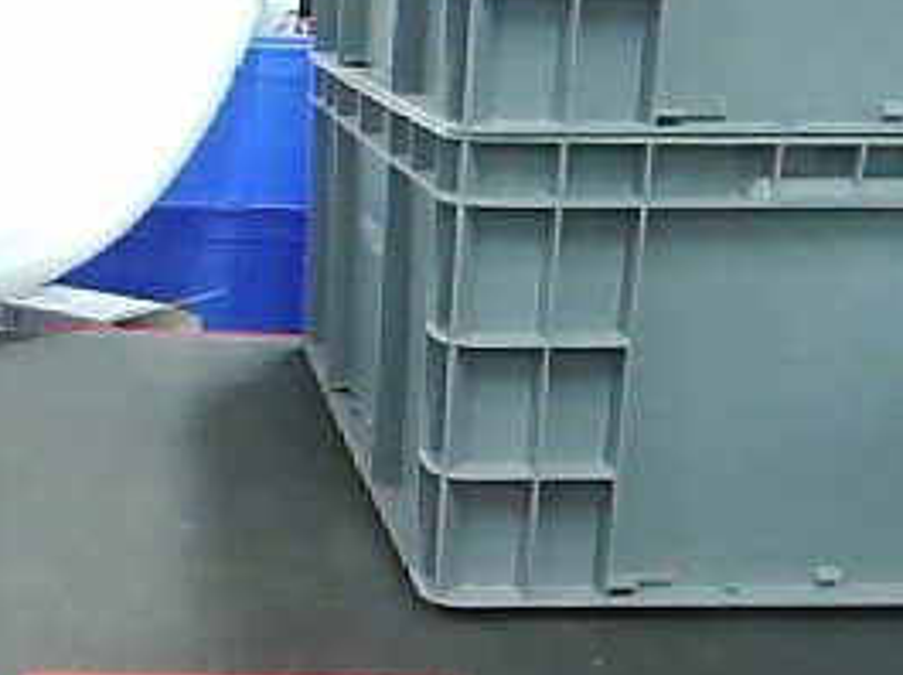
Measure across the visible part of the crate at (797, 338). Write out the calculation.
True span ~ 21.8 cm
Edge pixels: (780, 602), (810, 140)
Span in the image = sqrt((810 - 780)**2 + (602 - 140)**2) = 463 px
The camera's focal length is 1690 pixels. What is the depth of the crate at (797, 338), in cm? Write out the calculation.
Distance from the camera = focal length * true span / span in the image = 1690 * 21.8 / 463 = 79.6 cm
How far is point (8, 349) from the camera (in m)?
1.334
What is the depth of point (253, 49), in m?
1.644
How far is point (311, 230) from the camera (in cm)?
128.0
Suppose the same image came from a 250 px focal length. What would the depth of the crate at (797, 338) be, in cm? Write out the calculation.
Distance from the camera = focal length * true span / span in the image = 250 * 21.8 / 463 = 11.8 cm
